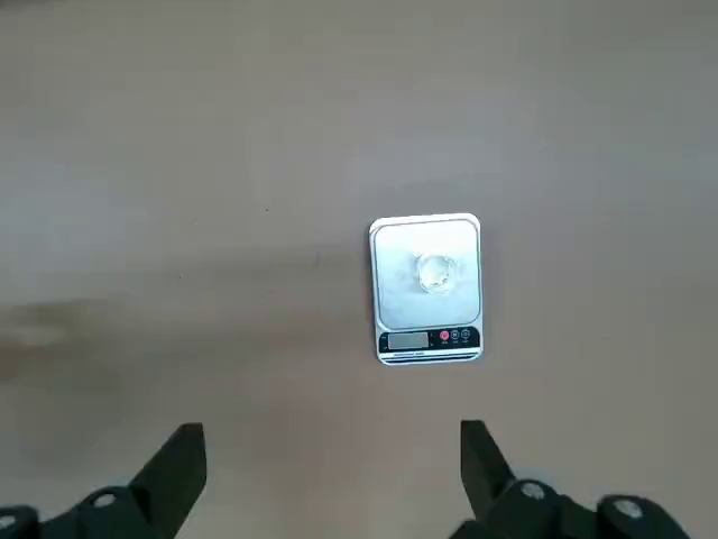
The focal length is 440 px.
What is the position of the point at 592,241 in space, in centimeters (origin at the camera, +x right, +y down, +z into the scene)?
(31.9, -4.1, 59.3)

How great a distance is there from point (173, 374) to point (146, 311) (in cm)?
9.8

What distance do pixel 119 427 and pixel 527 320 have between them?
0.611 m

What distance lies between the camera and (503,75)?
22.32 inches

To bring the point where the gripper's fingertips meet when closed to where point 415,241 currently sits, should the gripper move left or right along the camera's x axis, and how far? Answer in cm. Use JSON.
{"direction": "right", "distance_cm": 8.0}

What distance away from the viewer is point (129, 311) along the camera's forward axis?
0.613 m

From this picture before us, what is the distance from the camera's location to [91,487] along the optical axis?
2.119 ft

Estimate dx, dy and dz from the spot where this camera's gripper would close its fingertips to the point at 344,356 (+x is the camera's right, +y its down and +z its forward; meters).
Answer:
(-0.013, 0.066, 0.462)

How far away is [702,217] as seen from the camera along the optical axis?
58.7 centimetres

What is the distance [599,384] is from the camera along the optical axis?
618 millimetres

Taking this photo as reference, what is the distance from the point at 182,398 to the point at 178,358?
5.9 cm

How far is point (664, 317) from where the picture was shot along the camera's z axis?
605 millimetres

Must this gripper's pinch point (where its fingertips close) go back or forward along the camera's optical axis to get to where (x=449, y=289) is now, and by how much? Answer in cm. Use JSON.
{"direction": "forward", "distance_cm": 41.8}

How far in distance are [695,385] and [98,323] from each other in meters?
0.857

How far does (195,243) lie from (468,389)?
436mm

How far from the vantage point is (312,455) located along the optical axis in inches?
25.07

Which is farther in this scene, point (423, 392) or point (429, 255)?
point (423, 392)

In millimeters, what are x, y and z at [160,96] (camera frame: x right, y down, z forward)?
(-265, -233, 573)

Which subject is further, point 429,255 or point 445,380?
point 445,380

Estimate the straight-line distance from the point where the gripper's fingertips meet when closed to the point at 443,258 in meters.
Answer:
0.433

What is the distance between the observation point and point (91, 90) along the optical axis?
573 millimetres

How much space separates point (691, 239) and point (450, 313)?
1.145ft

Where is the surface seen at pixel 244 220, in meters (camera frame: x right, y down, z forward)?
(-0.159, -0.070, 0.594)

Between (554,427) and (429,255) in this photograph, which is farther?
(554,427)

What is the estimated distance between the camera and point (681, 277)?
1.962 feet
